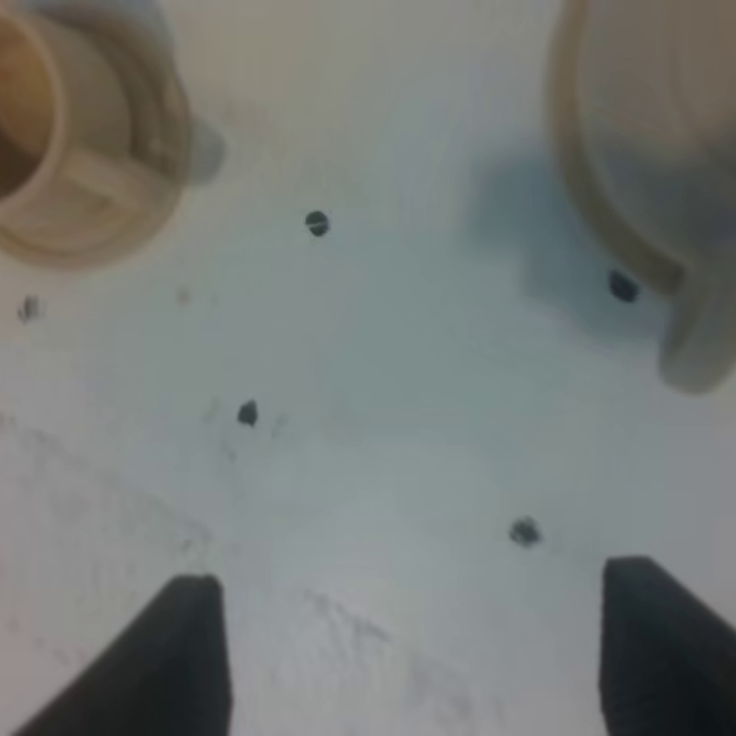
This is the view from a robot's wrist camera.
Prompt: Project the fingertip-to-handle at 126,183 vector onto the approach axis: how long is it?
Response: I'd say 0.140 m.

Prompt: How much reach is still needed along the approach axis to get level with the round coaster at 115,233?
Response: Still 0.153 m.

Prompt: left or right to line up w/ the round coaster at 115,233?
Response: I'd say left.

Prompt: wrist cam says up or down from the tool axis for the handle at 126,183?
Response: Up, as the camera sees it.

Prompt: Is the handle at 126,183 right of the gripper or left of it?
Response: The answer is left.

